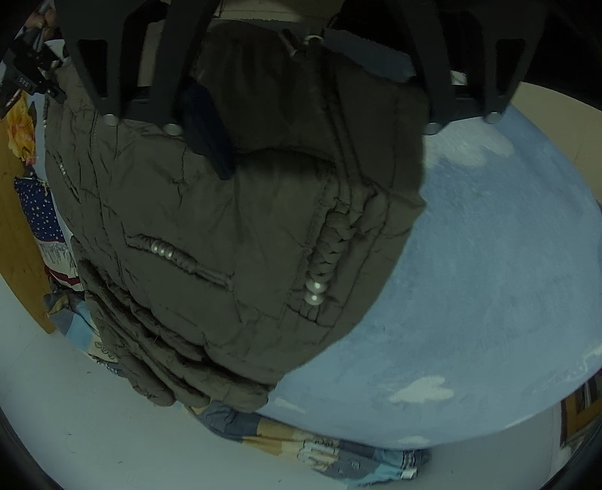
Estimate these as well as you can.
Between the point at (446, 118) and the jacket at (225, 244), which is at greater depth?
the jacket at (225, 244)
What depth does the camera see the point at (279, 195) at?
around 10.2 cm
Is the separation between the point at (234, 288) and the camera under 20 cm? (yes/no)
yes
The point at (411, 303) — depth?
around 14.7 cm
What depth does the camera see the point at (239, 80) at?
around 8.5 cm
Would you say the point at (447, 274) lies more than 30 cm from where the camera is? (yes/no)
no
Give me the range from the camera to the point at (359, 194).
around 8.9 cm
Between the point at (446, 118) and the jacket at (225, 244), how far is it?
around 12.6 cm
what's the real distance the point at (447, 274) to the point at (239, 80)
around 15.9 cm
